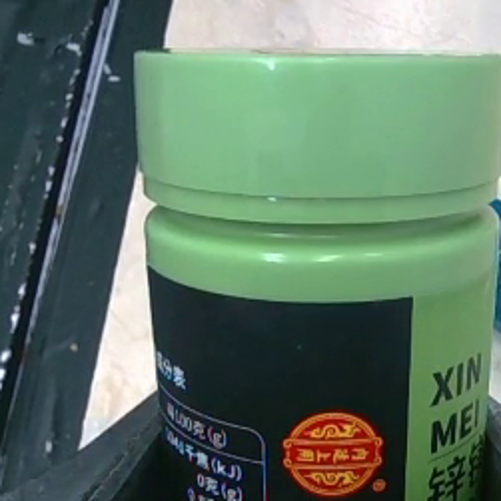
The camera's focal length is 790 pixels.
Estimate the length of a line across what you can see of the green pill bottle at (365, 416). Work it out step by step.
Physical size: about 4.4 cm
Edges: (164, 416), (486, 416)
Size in pixels = 486 - 164 = 322 px
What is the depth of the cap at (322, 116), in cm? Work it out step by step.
Physical size: about 1.8 cm
Edges: (322, 54), (322, 222)
Size in pixels = 222 - 54 = 168 px
Depth = focal length * physical size / size in pixels = 790 * 1.8 / 168 = 8.5 cm
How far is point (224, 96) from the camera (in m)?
0.085
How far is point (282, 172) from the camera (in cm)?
8.6
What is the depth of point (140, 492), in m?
0.105
